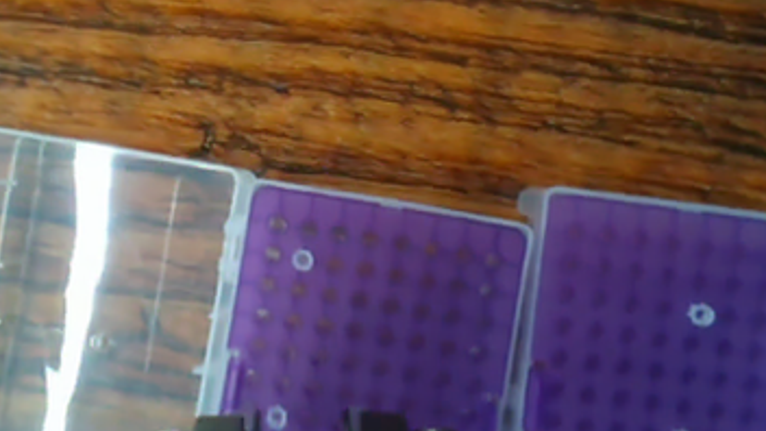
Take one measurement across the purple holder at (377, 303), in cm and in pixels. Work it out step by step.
Physical size ≈ 7.8 cm
Opposite edges: (234, 315), (507, 360)
Apparent size = √((507 - 234)² + (360 - 315)²) = 277 px
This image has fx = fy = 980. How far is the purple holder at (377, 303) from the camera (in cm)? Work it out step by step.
Depth = focal length × physical size / apparent size = 980 × 7.8 / 277 = 27.6 cm
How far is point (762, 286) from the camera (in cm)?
27.4
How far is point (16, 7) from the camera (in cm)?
32.5
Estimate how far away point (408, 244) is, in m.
0.278
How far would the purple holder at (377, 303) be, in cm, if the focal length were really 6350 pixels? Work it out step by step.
Depth = focal length × physical size / apparent size = 6350 × 7.8 / 277 = 178.8 cm
